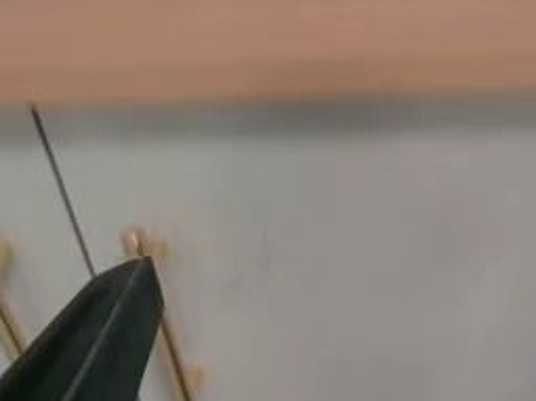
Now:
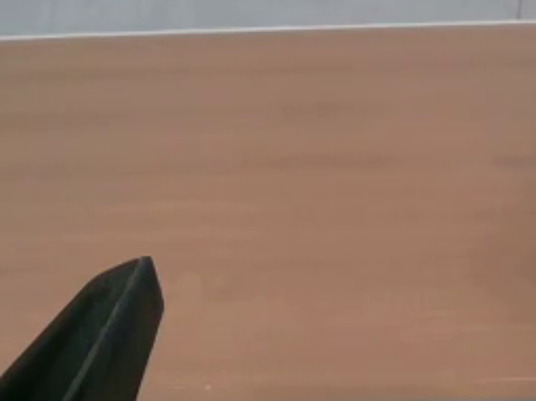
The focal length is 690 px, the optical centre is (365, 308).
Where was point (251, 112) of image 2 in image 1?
out of view
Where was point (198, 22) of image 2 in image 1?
out of view
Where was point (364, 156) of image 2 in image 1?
out of view
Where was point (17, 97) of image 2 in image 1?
out of view
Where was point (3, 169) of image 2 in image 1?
out of view
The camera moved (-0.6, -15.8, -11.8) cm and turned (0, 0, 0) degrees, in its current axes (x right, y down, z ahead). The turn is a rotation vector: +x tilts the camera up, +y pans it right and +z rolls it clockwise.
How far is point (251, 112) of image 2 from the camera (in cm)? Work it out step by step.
Match in image 1: out of view, so can't triangulate
Estimated depth: about 66.3 cm
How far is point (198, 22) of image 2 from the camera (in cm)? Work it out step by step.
Match in image 1: out of view, so can't triangulate
Estimated depth: about 84.0 cm
